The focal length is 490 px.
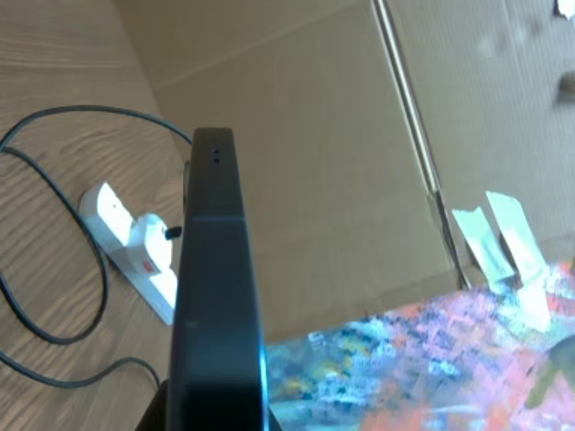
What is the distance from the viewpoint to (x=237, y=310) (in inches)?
2.87

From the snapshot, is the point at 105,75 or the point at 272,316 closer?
the point at 105,75

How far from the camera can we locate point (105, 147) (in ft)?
1.961

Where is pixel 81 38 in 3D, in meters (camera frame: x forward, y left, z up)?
(0.645, 0.283, 0.245)

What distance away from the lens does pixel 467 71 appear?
2.983 ft

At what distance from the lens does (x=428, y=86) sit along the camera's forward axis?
915 mm

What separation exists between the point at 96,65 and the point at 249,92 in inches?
12.35

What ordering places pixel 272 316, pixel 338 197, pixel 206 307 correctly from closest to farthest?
pixel 206 307 < pixel 338 197 < pixel 272 316

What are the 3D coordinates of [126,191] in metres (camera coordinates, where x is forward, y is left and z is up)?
(0.615, 0.210, 0.031)

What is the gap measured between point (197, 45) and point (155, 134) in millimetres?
189

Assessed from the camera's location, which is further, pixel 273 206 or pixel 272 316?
pixel 272 316

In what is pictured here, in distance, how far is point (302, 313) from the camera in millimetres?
1046

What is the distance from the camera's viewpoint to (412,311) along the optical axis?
1.059 meters

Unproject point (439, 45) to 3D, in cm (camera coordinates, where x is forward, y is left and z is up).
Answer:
(89.5, -25.7, 29.2)

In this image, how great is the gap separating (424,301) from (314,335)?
0.781 ft

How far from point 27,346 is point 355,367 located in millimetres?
869

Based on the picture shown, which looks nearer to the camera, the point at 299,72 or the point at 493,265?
the point at 299,72

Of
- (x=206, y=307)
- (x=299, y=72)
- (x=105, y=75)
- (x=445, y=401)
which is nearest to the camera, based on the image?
(x=206, y=307)

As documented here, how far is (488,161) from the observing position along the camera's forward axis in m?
0.958

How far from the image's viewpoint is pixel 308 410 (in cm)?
113.4

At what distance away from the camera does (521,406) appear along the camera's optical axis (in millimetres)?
1131

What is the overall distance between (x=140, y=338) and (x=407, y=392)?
2.574ft

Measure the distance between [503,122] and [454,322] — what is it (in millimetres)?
410
